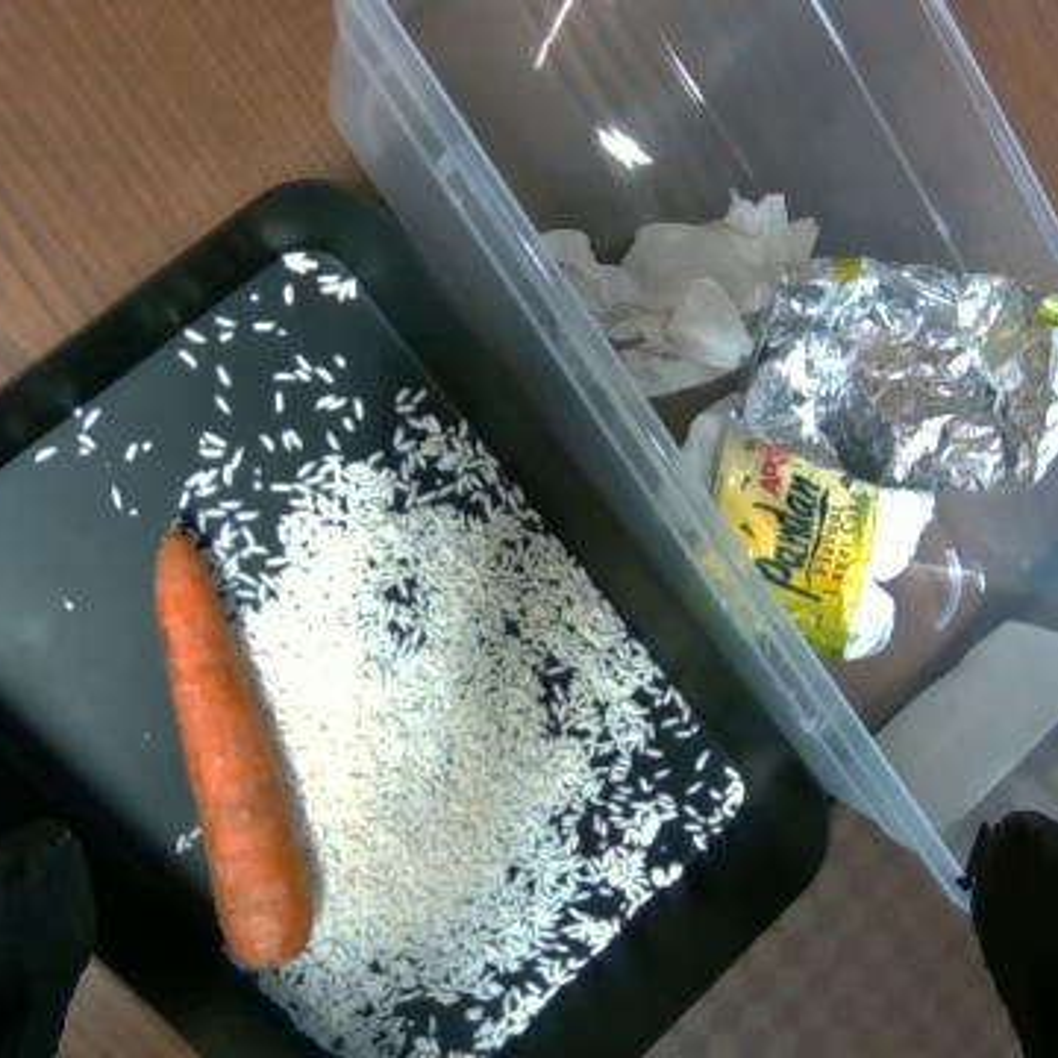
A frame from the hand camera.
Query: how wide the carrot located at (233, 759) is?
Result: Approximately 2.4 cm.
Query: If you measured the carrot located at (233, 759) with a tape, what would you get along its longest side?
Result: Approximately 12.7 cm.
